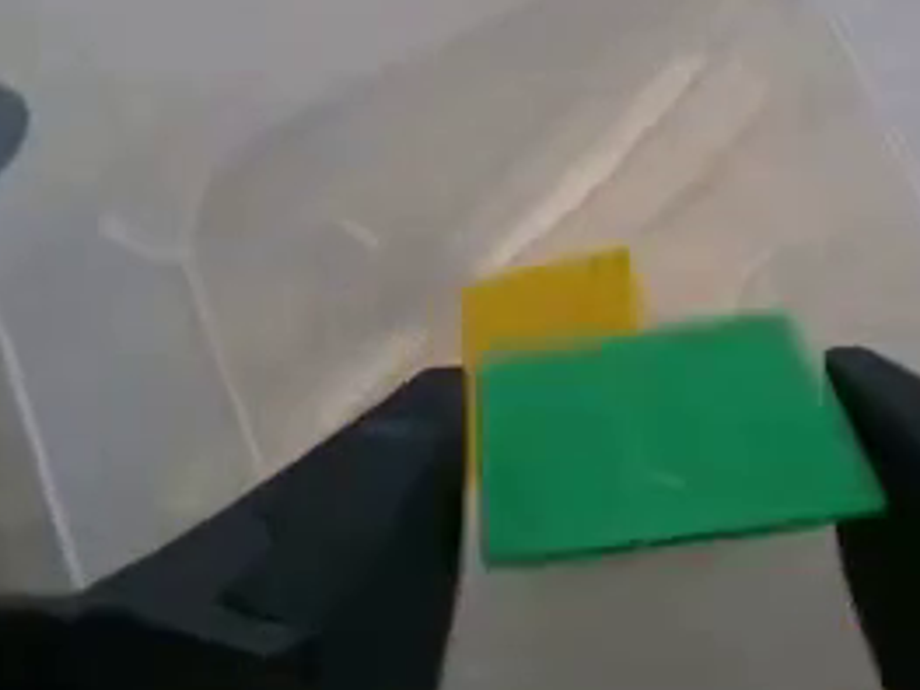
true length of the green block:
30 millimetres
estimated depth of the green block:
91 millimetres
